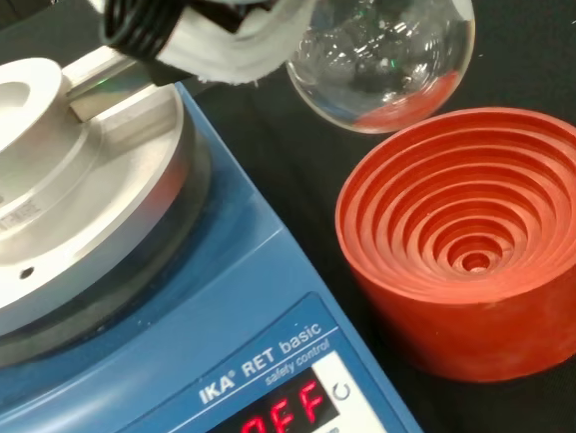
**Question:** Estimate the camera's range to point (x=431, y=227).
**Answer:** 24.9 centimeters.

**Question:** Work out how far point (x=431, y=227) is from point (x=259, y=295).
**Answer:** 8.5 centimeters.

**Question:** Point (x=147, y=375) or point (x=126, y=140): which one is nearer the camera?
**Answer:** Point (x=147, y=375).

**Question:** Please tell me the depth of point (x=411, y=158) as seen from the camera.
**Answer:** 25.4 centimeters.

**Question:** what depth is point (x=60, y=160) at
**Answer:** 21.8 centimeters.

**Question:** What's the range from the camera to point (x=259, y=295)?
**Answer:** 20.4 centimeters.

